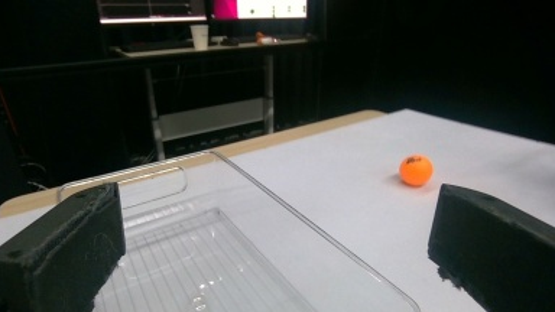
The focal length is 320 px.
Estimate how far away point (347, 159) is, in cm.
50.5
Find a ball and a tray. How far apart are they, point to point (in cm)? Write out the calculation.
Ball: pixel (416, 171), depth ≈ 40.5 cm
Tray: pixel (231, 275), depth ≈ 29.0 cm
Offset across the image ≈ 25.3 cm
Depth offset = 40.5 − 29.0 = 11.5 cm
Total distance = √(offset across the image² + depth offset²) = √(25.3² + 11.5²) = 27.8 cm
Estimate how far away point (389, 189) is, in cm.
42.1
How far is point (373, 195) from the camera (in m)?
0.408
